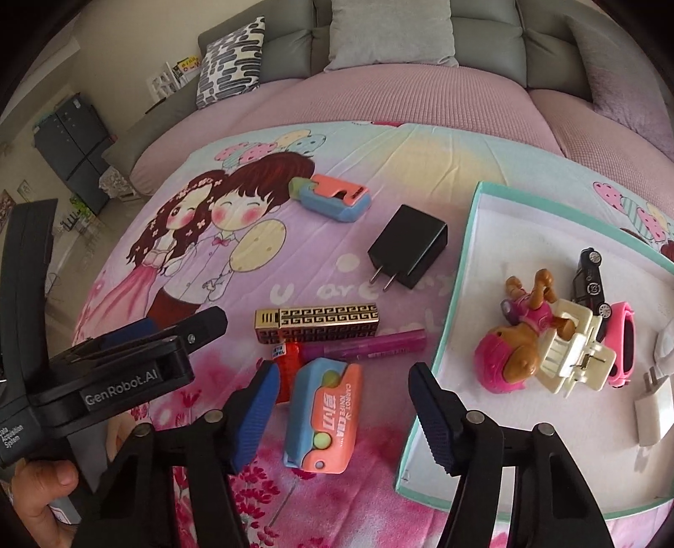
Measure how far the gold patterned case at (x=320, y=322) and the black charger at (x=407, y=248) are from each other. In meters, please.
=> About 0.079 m.
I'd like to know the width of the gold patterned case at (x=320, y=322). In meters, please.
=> About 0.023 m.
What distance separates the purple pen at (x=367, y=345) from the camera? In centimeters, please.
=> About 16.1 cm.
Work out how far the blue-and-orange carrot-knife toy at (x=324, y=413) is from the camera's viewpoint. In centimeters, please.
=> About 13.7 cm.
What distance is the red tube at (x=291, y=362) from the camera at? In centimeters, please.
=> About 16.3 cm.
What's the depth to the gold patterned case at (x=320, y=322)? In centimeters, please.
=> About 16.0 cm.
